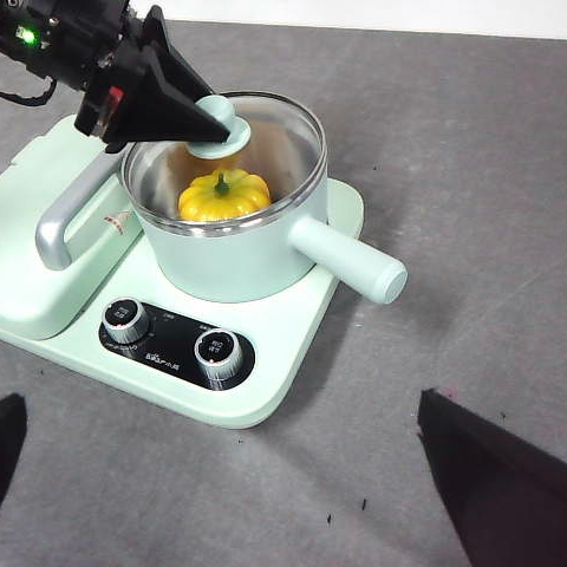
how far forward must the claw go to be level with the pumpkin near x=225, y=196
About 327 mm

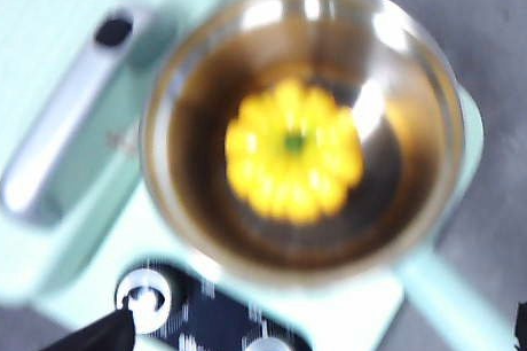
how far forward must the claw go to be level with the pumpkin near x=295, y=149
About 165 mm

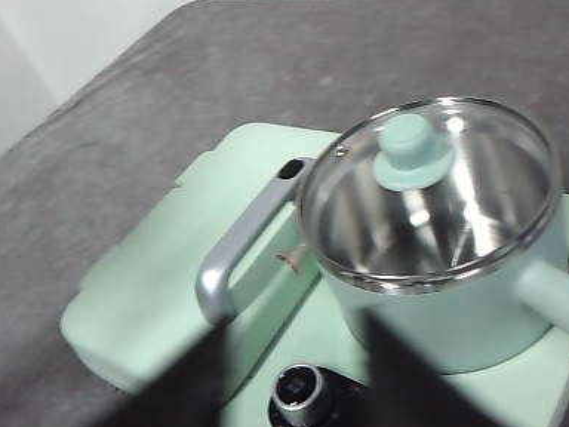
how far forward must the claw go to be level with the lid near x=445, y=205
About 242 mm

